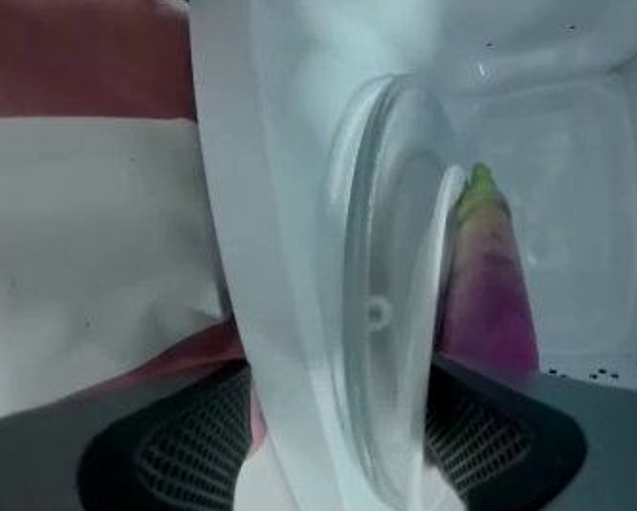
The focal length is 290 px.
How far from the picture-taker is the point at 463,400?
6.9 centimetres

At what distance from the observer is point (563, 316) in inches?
9.48

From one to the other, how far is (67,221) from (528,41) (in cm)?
28.0

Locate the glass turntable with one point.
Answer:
(387,289)

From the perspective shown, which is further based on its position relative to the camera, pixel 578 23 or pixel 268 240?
pixel 578 23

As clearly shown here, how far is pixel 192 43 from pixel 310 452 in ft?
0.464

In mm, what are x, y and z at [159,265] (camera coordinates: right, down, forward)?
(-51, 4, 87)

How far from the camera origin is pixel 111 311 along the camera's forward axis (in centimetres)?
7.6

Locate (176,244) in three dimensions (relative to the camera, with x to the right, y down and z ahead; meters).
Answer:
(-0.047, -0.003, 0.091)

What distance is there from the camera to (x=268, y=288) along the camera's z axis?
0.265 feet

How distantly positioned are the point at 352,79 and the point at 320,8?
0.094ft

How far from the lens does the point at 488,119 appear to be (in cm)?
23.4

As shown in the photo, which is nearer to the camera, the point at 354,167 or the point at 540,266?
the point at 354,167

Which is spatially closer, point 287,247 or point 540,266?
point 287,247

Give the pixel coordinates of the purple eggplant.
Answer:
(492, 289)

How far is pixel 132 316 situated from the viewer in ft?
0.265

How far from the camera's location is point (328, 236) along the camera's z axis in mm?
86

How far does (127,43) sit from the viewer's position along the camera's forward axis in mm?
69

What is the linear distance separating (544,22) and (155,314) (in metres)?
0.266
